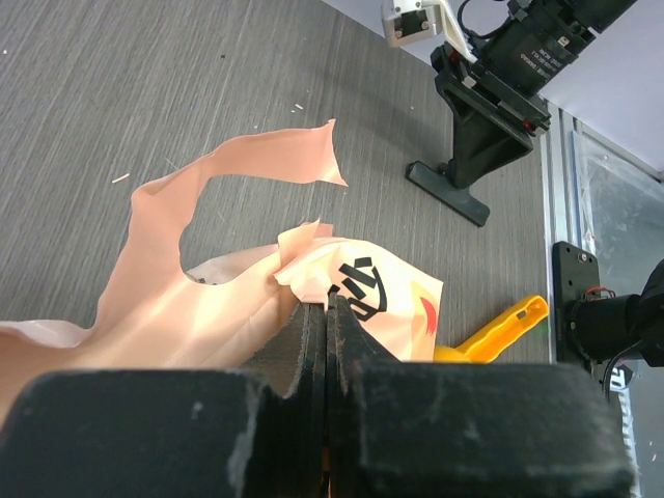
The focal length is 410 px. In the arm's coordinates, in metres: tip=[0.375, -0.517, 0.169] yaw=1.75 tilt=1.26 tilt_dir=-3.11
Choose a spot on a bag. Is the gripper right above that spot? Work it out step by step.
Bag: at (268, 279)
Spot straight below the gripper: (232, 346)
Offset right in the picture ≈ -0.020 m, ignoring height (the point only appears right of the landing spot because of the viewpoint)
Offset up in the picture ≈ 0.007 m
Picture right, in the arm's axes = (cos(yaw), sin(yaw)) = (cos(1.75), sin(1.75)) = (-0.178, 0.984)
Picture up, in the arm's axes = (-sin(yaw), cos(yaw)) = (-0.984, -0.178)
Move = offset right · picture right + offset up · picture up = -0.020 · (-0.178, 0.984) + 0.007 · (-0.984, -0.178) = (-0.003, -0.021) m
Goal = tip + move = (0.375, -0.517) + (-0.003, -0.021) = (0.372, -0.538) m
Distance to move = √((-0.003)² + (-0.021)²) = 0.021 m
Lined up (within 0.02 m)? 0.021 ≥ 0.02, so no
